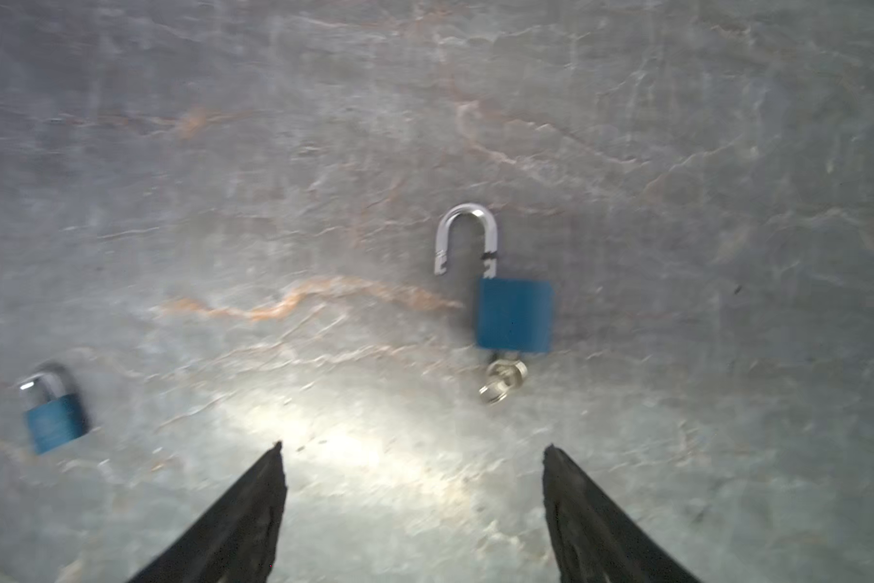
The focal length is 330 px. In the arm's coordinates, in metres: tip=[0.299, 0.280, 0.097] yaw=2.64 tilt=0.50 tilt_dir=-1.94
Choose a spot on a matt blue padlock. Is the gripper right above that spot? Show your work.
Matt blue padlock: pixel (514, 315)
Where the gripper would land: (421, 382)
Error right in the picture ≈ 0.048 m
Error up in the picture ≈ 0.035 m
Picture right, in the arm's axes = (cos(yaw), sin(yaw)) = (cos(2.64), sin(2.64)) = (-0.877, 0.481)
Picture up, in the arm's axes = (-sin(yaw), cos(yaw)) = (-0.481, -0.877)
Move = error right * picture right + error up * picture up = 0.048 * (-0.877, 0.481) + 0.035 * (-0.481, -0.877) = (-0.059, -0.008) m
New position = tip + move = (0.299, 0.280) + (-0.059, -0.008) = (0.240, 0.272) m
Distance to move = sqrt((-0.059)^2 + (-0.008)^2) = 0.060 m
Lined up (within 0.02 m)? 0.060 >= 0.02, so no
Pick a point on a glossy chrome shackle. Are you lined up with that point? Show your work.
Glossy chrome shackle: pixel (491, 235)
Where the gripper would land: (421, 382)
Error right in the picture ≈ 0.039 m
Error up in the picture ≈ 0.075 m
Picture right, in the arm's axes = (cos(yaw), sin(yaw)) = (cos(2.64), sin(2.64)) = (-0.877, 0.481)
Picture up, in the arm's axes = (-sin(yaw), cos(yaw)) = (-0.481, -0.877)
Move = error right * picture right + error up * picture up = 0.039 * (-0.877, 0.481) + 0.075 * (-0.481, -0.877) = (-0.070, -0.047) m
New position = tip + move = (0.299, 0.280) + (-0.070, -0.047) = (0.229, 0.233) m
Distance to move = sqrt((-0.070)^2 + (-0.047)^2) = 0.084 m
Lined up (within 0.02 m)? 0.084 >= 0.02, so no
